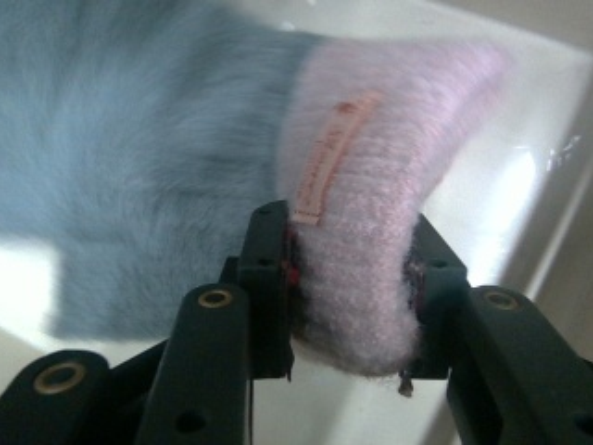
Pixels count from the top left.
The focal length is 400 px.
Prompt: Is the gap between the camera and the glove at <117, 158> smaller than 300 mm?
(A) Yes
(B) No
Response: A

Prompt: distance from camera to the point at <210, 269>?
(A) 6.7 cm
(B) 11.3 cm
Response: B

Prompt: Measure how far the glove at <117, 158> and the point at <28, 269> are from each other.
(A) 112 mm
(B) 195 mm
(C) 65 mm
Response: C

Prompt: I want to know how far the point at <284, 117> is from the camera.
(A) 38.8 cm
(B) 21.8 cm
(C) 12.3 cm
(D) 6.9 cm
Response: C

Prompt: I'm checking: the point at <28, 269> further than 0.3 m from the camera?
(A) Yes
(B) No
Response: B

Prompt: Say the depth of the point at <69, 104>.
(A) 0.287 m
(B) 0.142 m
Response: B

